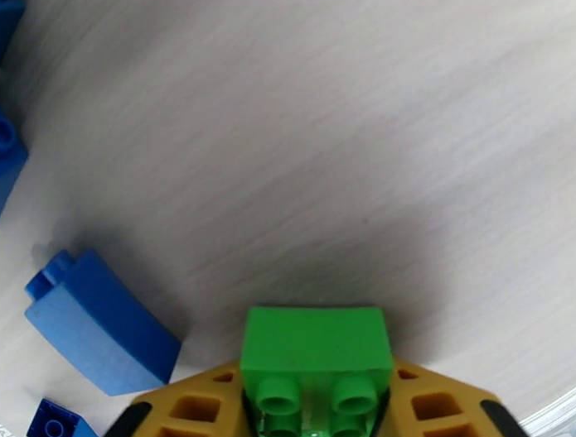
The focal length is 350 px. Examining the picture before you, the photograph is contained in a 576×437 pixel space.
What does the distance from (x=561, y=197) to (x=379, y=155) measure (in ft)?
0.161

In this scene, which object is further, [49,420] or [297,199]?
[49,420]

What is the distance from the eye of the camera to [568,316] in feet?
0.269

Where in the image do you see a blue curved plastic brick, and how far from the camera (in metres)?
(98, 327), 0.067 metres

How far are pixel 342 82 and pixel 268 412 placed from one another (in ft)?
0.209

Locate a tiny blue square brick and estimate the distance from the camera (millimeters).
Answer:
(55,430), 123 millimeters

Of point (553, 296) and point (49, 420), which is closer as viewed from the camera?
point (553, 296)

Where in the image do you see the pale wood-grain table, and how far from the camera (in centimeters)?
(334,132), 6.0 centimeters

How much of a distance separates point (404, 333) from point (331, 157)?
5.0cm

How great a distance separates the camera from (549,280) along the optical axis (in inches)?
2.94

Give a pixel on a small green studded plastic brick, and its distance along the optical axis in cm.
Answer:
[316,348], 6.5 cm

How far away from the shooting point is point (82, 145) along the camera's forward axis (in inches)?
2.43

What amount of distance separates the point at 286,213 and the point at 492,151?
44 mm

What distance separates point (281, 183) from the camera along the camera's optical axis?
65 millimetres

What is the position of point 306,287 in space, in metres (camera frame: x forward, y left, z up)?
(0.076, -0.004, -0.015)

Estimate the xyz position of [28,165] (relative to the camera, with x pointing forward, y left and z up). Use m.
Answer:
(0.064, 0.063, 0.012)

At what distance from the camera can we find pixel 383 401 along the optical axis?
0.067m

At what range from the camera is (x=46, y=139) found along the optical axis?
61 mm

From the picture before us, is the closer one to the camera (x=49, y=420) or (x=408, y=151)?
(x=408, y=151)

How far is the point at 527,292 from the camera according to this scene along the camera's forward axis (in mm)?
76

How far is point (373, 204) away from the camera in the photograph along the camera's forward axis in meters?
0.066
